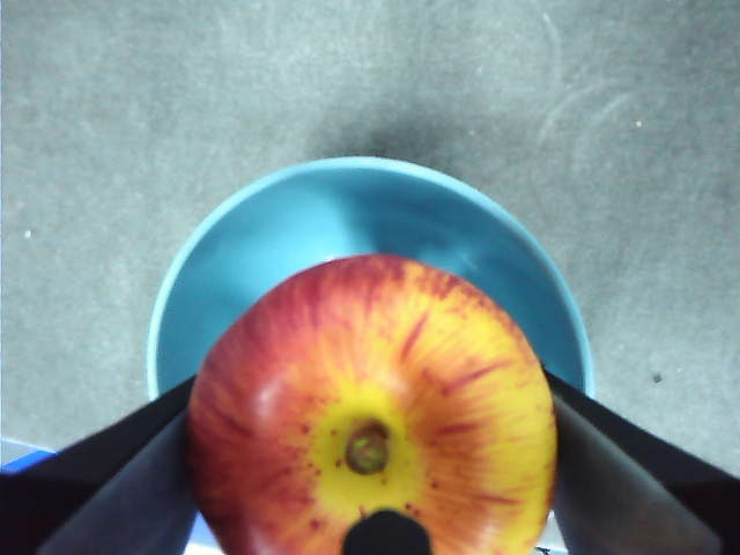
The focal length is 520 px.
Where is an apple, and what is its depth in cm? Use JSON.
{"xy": [374, 386], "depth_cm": 8.4}
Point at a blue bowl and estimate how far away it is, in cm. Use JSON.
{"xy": [315, 213], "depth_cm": 17.1}
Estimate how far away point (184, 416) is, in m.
0.099
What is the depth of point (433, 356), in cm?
8.5
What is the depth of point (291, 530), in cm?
8.1
